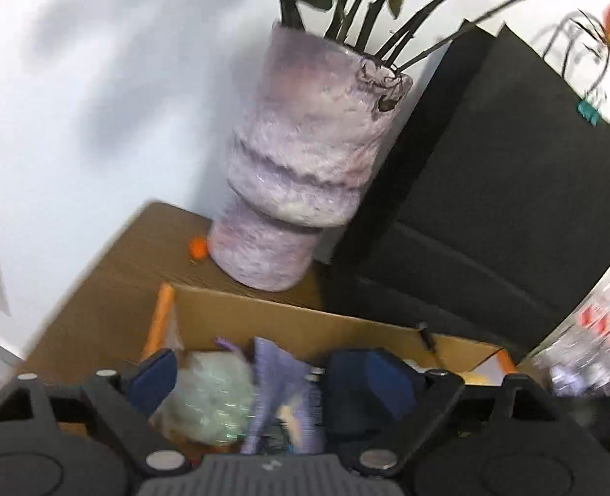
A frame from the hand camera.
Which is further into the scene, the point at column 414, row 255 or the point at column 497, row 75? Tell me briefly.
The point at column 414, row 255 is farther.
Not the pixel distance, the real one: how far is the point at column 414, row 255 from the point at column 497, row 75? [cm] Tell me briefly.
It's about 17.4 cm.
distance from camera to the point at column 310, row 48? [cm] Tell me briefly.
The point at column 310, row 48 sits about 22.3 cm away.
